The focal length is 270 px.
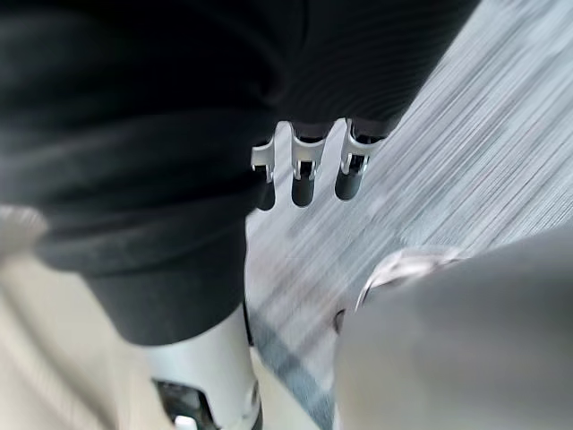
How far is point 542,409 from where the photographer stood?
0.507 feet

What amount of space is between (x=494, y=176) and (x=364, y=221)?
0.813 feet

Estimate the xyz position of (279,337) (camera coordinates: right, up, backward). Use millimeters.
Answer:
(0, -238, -579)

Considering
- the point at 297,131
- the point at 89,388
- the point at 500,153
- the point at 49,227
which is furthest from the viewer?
the point at 500,153

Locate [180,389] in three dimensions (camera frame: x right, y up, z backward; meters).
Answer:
(-0.024, -0.040, -0.066)

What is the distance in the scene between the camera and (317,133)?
0.436 feet

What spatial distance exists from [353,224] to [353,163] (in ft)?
1.432

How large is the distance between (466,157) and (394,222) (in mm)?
185

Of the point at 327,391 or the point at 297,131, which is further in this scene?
the point at 327,391

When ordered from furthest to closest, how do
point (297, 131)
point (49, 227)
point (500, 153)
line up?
1. point (500, 153)
2. point (297, 131)
3. point (49, 227)

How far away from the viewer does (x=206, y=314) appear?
2.47 inches

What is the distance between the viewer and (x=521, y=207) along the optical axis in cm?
48.5

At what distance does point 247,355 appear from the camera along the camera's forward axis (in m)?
0.081

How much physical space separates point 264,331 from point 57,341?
38.7cm

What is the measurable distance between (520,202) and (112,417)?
2.237ft

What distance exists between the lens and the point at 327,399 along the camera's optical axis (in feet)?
1.733

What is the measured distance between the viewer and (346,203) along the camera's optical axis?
22.94 inches

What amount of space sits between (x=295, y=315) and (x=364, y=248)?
0.666 feet

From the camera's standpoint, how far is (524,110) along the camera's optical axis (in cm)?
50.7

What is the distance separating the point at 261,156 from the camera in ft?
0.476

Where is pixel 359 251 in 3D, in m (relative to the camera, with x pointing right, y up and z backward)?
(0.165, -0.051, -0.556)

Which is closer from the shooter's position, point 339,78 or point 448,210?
point 339,78
